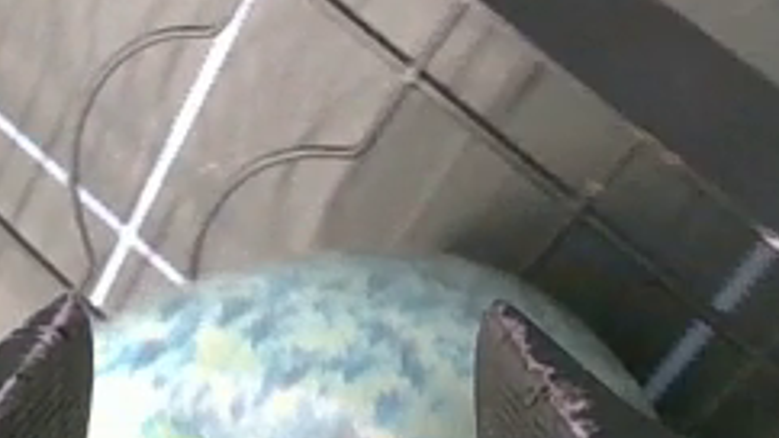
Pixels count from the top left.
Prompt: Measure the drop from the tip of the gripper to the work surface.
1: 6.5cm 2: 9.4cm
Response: 2

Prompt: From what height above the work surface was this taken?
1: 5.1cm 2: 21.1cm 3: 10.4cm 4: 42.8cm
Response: 2

